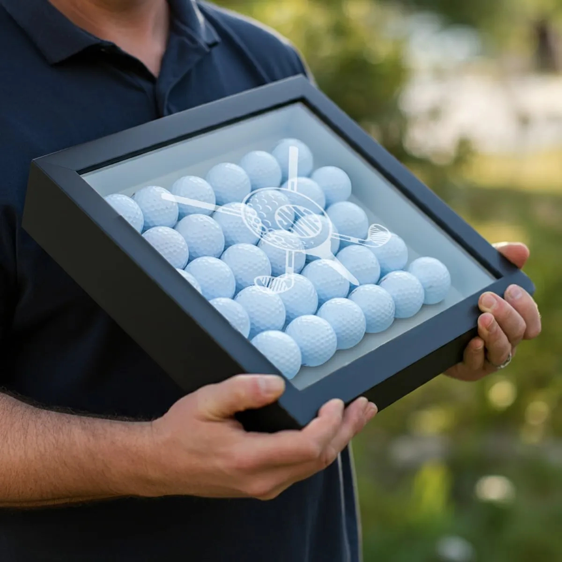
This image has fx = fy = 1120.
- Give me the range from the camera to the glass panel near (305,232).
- 102.3 cm
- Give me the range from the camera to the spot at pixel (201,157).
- 104.0 cm
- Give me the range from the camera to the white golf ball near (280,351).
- 90.5 cm
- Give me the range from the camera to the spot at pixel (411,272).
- 104.8 cm
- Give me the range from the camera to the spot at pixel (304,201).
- 104.9 cm
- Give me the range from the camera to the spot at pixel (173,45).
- 117.4 cm
